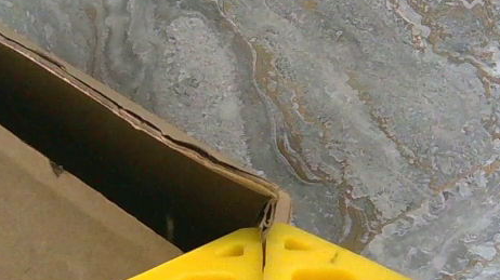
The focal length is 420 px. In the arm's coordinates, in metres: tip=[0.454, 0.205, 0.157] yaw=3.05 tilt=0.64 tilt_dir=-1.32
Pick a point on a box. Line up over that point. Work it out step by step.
Box: pixel (36, 236)
Spot straight below the gripper: (323, 194)
Offset right in the picture: about -0.061 m
Offset up in the picture: about 0.000 m
Picture right, in the arm's axes = (cos(yaw), sin(yaw)) = (cos(3.05), sin(3.05)) = (-0.996, 0.091)
Picture up, in the arm's axes = (-sin(yaw), cos(yaw)) = (-0.091, -0.996)
Move = offset right * picture right + offset up * picture up = -0.061 * (-0.996, 0.091) + 0.000 * (-0.091, -0.996) = (0.061, -0.006) m
Goal = tip + move = (0.454, 0.205) + (0.061, -0.006) = (0.515, 0.199) m
Length of the move = sqrt(0.061^2 + (-0.006)^2) = 0.061 m
Already lined up (within 0.02 m)? 0.061 >= 0.02, so no
